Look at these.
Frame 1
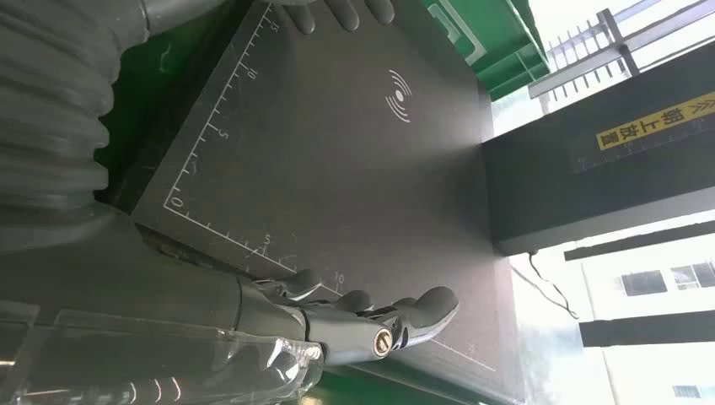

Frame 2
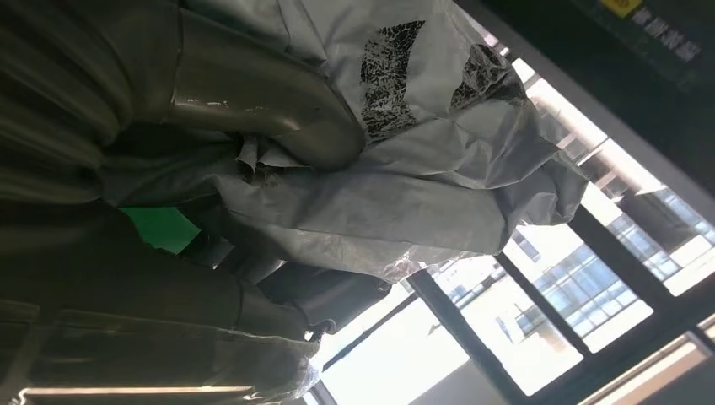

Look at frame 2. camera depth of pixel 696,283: 240.7 cm
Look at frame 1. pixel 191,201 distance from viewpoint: 17.0 cm
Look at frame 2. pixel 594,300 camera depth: 259.8 cm
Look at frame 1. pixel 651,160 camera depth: 33.3 cm
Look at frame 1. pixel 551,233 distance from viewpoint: 38.0 cm
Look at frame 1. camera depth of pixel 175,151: 17.2 cm
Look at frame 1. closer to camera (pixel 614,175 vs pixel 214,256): Pixel 214,256
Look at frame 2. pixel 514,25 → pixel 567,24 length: 4.7 cm
